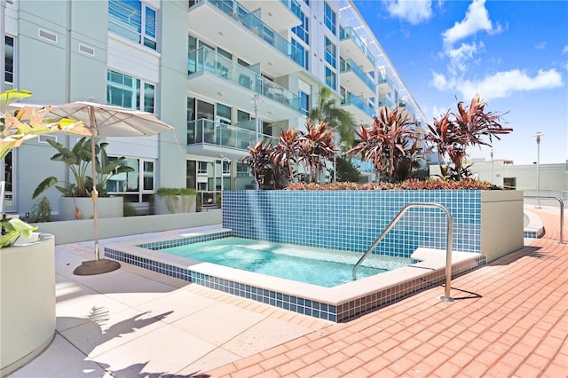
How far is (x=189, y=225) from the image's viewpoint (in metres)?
11.1

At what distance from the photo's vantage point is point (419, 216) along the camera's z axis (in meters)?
5.87

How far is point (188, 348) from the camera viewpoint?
259cm

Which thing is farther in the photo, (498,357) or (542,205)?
(542,205)

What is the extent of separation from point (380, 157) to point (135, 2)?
11.8 metres

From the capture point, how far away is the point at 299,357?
7.95 feet

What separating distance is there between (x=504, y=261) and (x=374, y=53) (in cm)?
3627

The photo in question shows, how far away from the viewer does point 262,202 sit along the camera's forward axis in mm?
8523

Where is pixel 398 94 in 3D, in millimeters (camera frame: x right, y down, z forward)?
(20032, -16474, 51656)

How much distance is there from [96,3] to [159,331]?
12.6 meters

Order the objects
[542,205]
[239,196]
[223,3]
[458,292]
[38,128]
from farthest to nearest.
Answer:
[542,205], [223,3], [239,196], [458,292], [38,128]

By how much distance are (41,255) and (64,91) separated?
989cm

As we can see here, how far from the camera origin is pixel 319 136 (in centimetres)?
881

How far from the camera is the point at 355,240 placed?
6.75 m

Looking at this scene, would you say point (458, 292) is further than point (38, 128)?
Yes

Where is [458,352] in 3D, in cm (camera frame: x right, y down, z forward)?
(146, 137, 248)

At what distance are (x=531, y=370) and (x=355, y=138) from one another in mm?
24174

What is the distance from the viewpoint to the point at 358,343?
2637mm

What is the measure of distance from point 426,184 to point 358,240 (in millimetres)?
1879

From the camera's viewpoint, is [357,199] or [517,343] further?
[357,199]

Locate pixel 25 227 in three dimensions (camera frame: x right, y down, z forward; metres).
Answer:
(-2.03, 0.30, 2.32)

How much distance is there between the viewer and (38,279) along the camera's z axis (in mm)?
2469

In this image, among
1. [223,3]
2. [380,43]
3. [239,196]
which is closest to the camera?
[239,196]
